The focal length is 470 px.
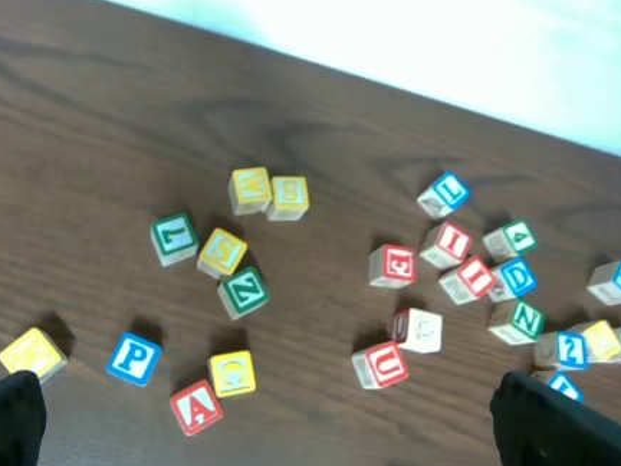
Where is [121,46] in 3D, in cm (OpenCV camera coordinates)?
(-18.4, -18.1, 43.6)

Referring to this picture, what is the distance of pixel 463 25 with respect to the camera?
0.44 meters

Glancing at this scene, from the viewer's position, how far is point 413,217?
0.47 metres

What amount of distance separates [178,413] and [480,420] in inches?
10.40

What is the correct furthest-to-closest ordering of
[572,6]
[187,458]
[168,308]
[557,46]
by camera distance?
1. [557,46]
2. [572,6]
3. [168,308]
4. [187,458]

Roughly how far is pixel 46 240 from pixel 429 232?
13.55 inches

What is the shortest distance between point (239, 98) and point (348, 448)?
33.1 centimetres

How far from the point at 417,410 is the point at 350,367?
0.07 m

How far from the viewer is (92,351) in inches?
13.55

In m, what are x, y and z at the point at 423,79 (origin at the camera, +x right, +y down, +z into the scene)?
(0.118, -0.162, 0.507)

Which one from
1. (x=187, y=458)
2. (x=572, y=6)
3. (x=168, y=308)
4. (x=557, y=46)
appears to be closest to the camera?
(x=187, y=458)

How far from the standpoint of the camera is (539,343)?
45.8 centimetres

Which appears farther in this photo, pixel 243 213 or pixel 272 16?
pixel 272 16

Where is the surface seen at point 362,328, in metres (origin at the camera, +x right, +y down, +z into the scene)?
(0.045, 0.084, 0.418)

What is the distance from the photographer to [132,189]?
1.295ft

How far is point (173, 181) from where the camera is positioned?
40.8cm

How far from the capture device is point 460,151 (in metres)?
0.52

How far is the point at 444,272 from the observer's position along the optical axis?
46.0 cm

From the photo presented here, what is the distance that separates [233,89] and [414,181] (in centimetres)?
20.4

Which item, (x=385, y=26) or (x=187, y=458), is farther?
(x=385, y=26)

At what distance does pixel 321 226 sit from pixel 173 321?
15.9 centimetres

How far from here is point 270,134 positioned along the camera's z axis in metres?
0.45

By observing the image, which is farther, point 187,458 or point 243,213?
point 243,213
